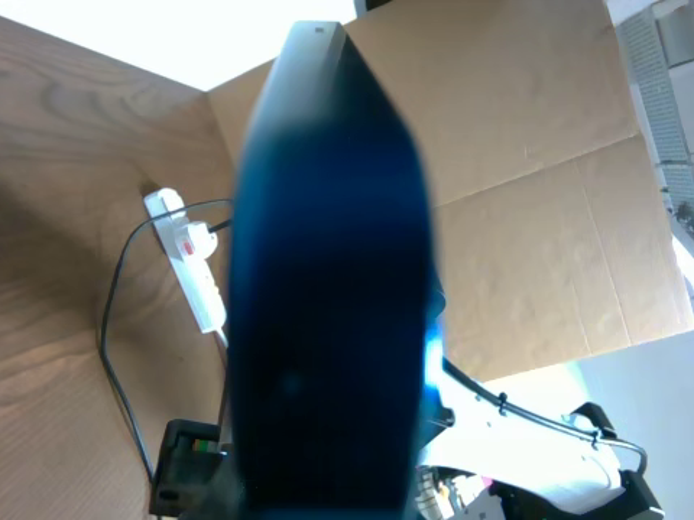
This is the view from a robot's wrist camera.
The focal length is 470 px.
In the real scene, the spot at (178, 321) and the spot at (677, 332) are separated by 97 cm, point to point.
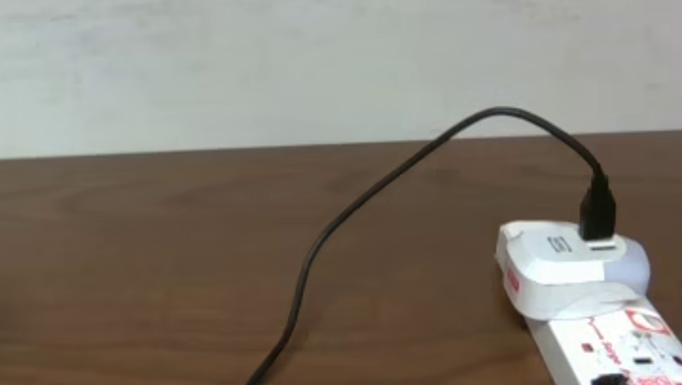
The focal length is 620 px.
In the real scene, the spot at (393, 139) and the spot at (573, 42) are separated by 18 cm, point to point.
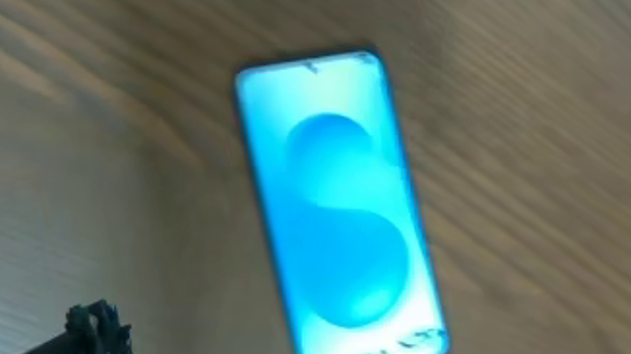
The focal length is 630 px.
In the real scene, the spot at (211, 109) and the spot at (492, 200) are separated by 16 cm, point to point.
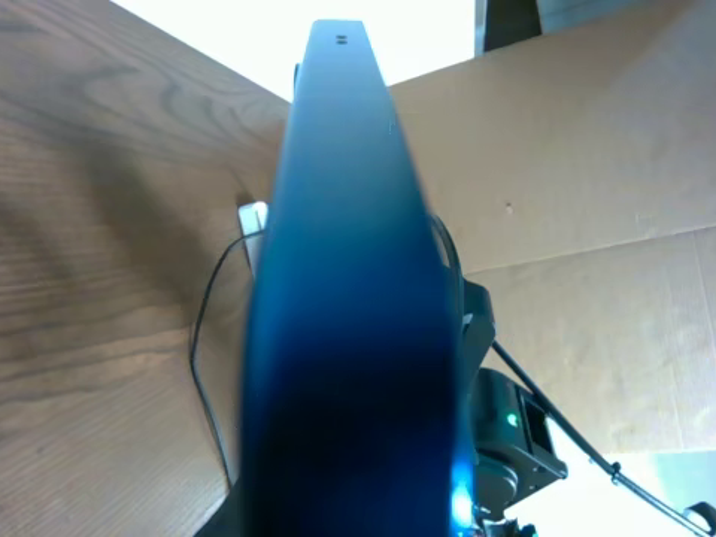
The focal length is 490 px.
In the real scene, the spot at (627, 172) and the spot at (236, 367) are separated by 77 cm, point to point.
